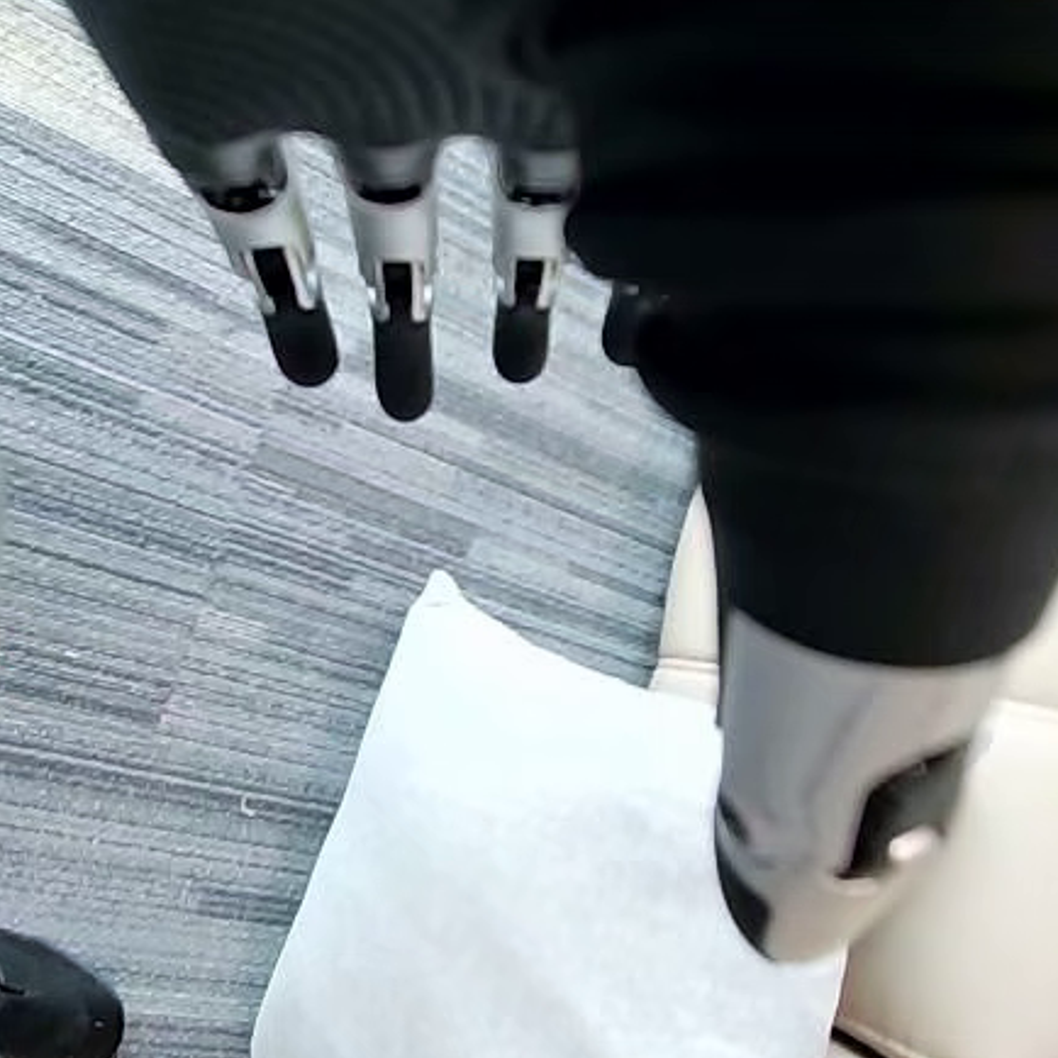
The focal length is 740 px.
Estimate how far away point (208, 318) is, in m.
0.60
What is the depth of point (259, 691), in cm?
58.8
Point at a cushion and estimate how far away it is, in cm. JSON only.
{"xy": [510, 925], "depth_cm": 40.3}
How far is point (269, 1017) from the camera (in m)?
0.52
